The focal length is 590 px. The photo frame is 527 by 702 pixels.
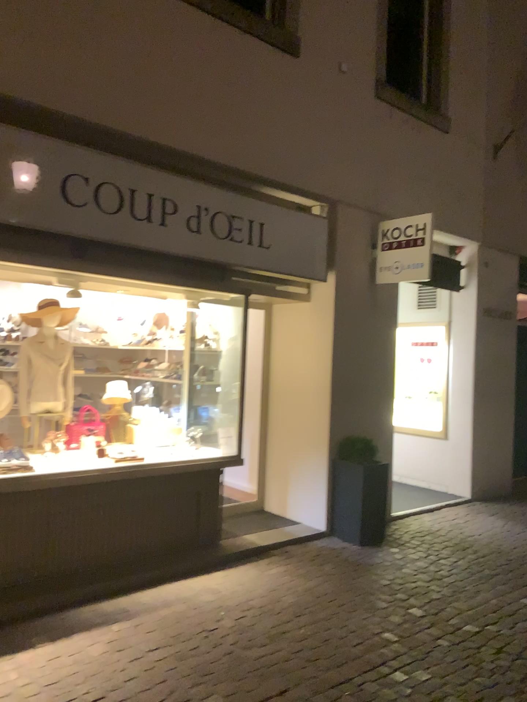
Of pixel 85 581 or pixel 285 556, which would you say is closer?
pixel 85 581

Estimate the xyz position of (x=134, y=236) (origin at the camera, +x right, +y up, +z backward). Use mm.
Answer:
(-903, 759, -4145)

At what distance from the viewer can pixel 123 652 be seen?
10.5ft

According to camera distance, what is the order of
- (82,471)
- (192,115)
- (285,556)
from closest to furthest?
(82,471), (192,115), (285,556)

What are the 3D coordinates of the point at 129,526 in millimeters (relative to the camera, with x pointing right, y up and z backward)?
(-1008, -1385, -4438)

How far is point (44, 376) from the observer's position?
4477 millimetres

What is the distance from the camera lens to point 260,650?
3.29 m

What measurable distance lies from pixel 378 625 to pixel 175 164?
11.3 feet

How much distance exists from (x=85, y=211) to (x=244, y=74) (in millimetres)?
1808

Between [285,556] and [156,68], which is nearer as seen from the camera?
[156,68]

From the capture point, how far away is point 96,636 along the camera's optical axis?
3346mm

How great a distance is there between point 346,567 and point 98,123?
3682 millimetres

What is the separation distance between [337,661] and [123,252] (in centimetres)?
289

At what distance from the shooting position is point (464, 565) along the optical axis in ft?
15.4

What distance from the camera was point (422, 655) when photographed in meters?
3.30

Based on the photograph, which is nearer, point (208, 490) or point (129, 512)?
point (129, 512)

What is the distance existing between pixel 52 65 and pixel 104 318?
1.97 meters

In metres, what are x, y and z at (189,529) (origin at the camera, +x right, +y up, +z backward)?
(-0.60, -1.52, -4.80)

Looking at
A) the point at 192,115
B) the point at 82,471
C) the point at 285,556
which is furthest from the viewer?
the point at 285,556

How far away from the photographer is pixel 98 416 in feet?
15.8

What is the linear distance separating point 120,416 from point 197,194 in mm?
1921

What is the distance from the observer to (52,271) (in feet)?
12.5

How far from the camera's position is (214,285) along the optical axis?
15.6 ft
